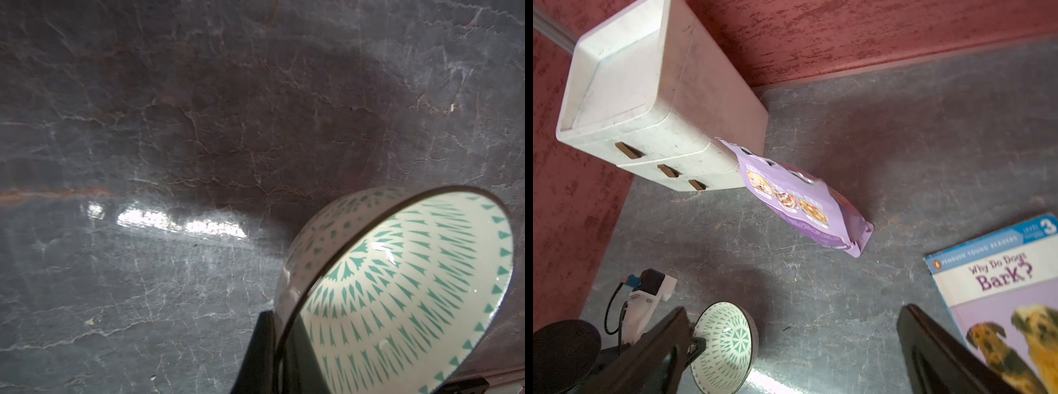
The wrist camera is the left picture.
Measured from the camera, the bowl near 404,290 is 0.13 meters away.
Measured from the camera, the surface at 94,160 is 0.11 meters away.
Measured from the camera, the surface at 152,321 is 0.15 meters away.
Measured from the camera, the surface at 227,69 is 0.11 meters away.
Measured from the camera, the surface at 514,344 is 0.34 meters away.
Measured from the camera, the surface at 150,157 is 0.12 meters away.
